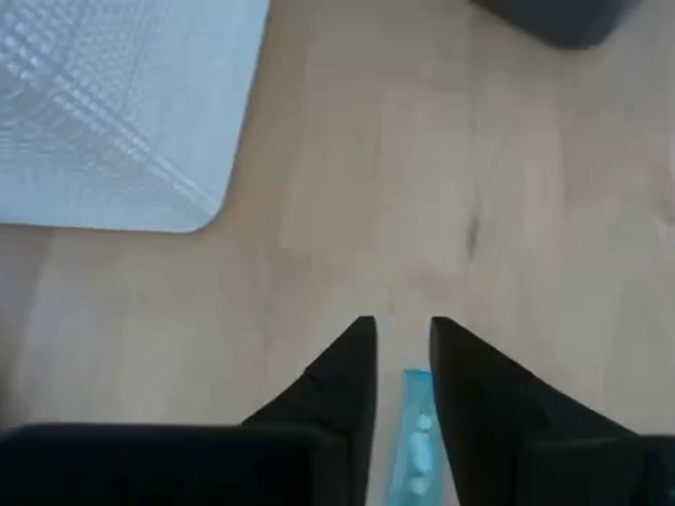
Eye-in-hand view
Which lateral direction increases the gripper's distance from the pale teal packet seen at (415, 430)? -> Left
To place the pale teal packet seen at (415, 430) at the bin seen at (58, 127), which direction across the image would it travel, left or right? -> Left
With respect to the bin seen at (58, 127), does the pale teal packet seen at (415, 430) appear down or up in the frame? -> Down
